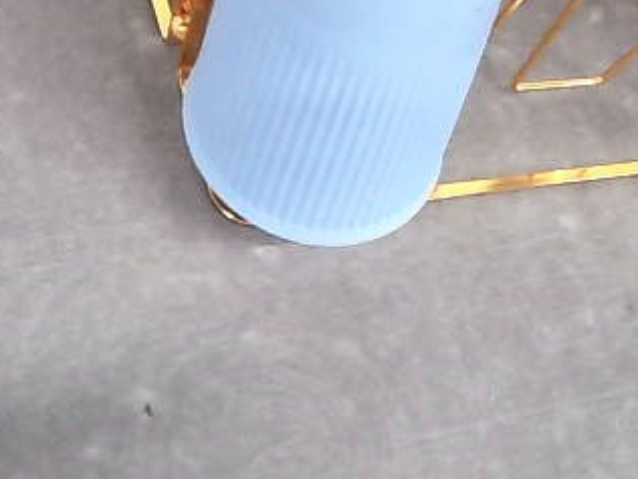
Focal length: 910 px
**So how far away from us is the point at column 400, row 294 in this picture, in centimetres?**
Close to 33.1 cm.

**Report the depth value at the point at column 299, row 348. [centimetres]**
Approximately 31.1 cm.

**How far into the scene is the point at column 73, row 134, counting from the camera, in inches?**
12.7 in, roughly.

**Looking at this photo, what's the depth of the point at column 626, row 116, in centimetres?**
It's 39.9 cm away.

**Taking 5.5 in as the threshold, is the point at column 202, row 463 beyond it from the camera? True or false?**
true

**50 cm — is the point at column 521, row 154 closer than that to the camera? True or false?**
true

